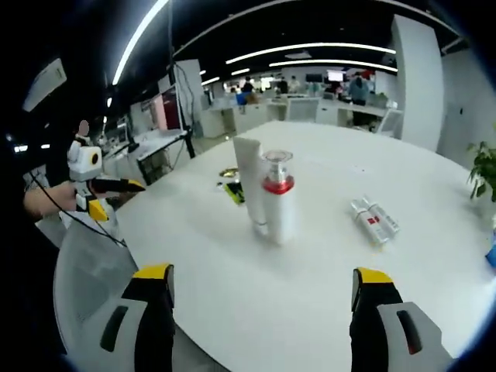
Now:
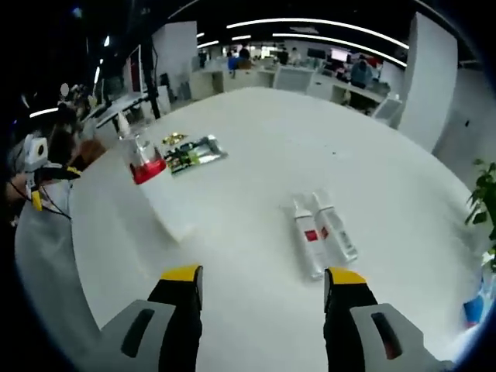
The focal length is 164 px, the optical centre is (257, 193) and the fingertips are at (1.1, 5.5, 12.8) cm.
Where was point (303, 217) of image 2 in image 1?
[362, 212]
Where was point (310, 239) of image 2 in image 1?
[371, 223]
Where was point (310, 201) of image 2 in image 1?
[362, 203]
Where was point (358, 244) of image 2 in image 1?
[398, 221]
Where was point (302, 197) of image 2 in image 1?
[356, 201]
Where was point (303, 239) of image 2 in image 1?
[367, 224]
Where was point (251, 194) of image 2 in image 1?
[320, 205]
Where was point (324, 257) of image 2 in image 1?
[381, 231]
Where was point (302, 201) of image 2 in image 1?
[357, 203]
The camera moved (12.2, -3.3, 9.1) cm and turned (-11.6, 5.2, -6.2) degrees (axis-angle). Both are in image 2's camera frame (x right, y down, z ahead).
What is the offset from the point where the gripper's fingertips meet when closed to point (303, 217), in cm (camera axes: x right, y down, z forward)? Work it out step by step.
Match in image 1: (362, 212)
Lens distortion: too large to triangulate
Estimated depth ≈ 21.0 cm
Right of the camera = (x − centre x) × depth / focal length = (303 − 257) × 21.0 / 164 = 5.9 cm
Down from the camera = (y − centre y) × depth / focal length = (217 − 193) × 21.0 / 164 = 3.1 cm
From the fingertips = (right, down, depth) − fingertips = (5.9, 3.1, 21.0) − (1.1, 5.5, 12.8) = (4.8, -2.4, 8.2) cm
Between the fingers? no
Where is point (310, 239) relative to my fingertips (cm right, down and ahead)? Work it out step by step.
Match in image 1: (371, 223)
Lens distortion: too large to triangulate
Estimated depth ≈ 18.6 cm
Right of the camera ≈ 6.4 cm
Down from the camera ≈ 5.6 cm
From the fingertips = (right, down, depth) − fingertips = (6.4, 5.6, 18.6) − (1.1, 5.5, 12.8) = (5.3, 0.1, 5.8) cm
Between the fingers? no
